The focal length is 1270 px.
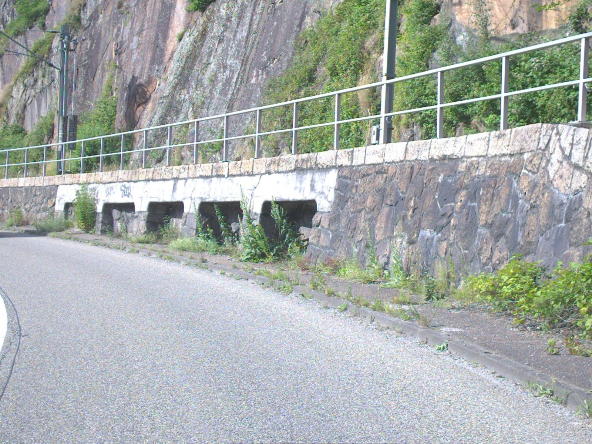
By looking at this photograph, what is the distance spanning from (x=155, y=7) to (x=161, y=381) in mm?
50499

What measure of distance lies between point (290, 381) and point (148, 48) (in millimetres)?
50316

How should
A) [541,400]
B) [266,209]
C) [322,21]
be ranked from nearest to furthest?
1. [541,400]
2. [266,209]
3. [322,21]

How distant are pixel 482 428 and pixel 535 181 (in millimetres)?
7348

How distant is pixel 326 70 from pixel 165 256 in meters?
15.8

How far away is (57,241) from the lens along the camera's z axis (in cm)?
3512

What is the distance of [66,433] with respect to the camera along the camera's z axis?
8471 mm

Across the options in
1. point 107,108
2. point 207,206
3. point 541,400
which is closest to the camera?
point 541,400

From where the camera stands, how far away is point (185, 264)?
85.0ft

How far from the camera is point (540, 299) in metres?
12.5

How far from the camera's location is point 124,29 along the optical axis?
2478 inches

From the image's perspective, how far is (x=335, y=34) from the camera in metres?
42.4

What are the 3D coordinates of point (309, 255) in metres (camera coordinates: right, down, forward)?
(0.23, 0.59, 22.77)

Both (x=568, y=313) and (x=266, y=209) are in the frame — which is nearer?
(x=568, y=313)

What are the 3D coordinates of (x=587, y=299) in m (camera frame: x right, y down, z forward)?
(2.75, 0.73, 11.97)

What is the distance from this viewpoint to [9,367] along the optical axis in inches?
458

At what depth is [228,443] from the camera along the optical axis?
814 cm

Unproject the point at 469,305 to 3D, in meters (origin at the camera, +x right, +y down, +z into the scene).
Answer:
(2.20, 1.04, 16.01)

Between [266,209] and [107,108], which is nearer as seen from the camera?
[266,209]

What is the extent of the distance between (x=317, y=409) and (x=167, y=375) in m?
2.20

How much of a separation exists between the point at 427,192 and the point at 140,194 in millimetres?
16337

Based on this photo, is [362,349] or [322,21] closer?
[362,349]

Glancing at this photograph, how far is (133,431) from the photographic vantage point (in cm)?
855
